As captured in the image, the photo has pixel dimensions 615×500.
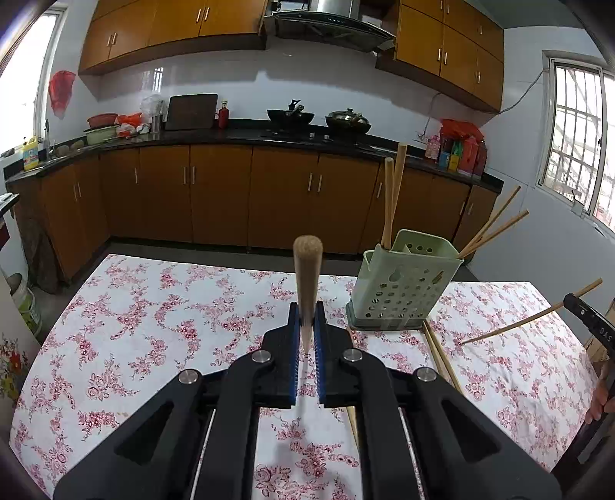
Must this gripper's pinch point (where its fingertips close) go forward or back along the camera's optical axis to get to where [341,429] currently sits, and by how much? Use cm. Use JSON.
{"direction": "forward", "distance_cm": 6.8}

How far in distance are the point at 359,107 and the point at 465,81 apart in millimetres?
937

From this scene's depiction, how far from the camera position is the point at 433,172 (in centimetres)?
136.2

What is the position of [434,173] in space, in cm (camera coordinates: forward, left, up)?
(136.5, -85.8, 51.4)

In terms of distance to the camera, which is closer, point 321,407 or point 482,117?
point 321,407

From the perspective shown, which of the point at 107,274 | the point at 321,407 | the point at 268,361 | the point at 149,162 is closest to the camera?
the point at 268,361

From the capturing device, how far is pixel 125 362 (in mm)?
206

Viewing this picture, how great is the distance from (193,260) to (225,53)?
5.251 feet

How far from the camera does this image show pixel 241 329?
30.2 cm

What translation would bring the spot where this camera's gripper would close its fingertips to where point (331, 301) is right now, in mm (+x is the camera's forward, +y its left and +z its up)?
(247, -40, -49)

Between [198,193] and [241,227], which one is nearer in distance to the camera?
[198,193]

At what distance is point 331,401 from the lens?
6.2 centimetres

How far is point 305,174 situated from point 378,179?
44.9cm

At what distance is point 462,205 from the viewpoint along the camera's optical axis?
1496 millimetres

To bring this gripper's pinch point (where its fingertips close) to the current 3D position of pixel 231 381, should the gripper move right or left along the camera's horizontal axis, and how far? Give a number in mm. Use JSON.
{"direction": "left", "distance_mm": 22}

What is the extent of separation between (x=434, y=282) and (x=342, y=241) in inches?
51.11

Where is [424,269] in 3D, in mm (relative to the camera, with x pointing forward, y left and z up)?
(274, -149, -24)

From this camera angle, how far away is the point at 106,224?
1290 mm

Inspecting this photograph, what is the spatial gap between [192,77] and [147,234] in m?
1.279

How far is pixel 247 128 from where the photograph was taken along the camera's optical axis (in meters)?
1.592

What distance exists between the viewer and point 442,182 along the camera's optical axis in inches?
55.12

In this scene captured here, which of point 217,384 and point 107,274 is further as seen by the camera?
point 107,274

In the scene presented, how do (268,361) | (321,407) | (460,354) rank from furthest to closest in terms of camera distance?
1. (460,354)
2. (321,407)
3. (268,361)

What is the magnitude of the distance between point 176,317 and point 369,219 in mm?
1394

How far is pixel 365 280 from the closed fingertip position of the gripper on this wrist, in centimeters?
19.0

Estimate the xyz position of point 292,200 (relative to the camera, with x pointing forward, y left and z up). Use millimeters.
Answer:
(1396, 84, 297)

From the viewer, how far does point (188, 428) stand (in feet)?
0.141
